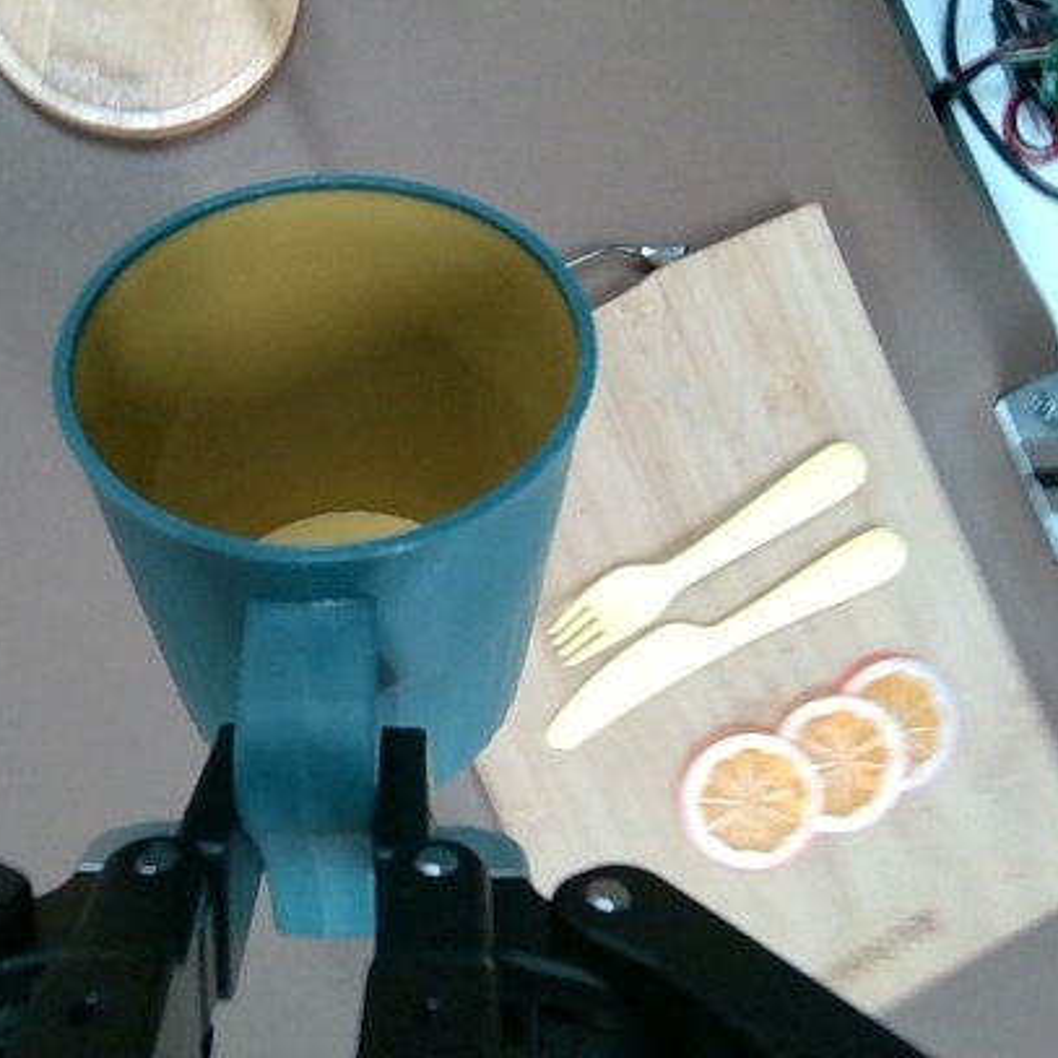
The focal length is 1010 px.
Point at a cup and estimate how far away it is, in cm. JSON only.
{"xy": [326, 380], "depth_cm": 21.6}
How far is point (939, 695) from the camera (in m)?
0.436
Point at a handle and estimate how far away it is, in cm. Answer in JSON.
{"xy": [833, 471], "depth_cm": 43.0}
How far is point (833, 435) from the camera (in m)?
0.438
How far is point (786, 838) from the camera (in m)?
0.423
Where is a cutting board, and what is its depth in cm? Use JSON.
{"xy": [742, 357], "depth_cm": 43.4}
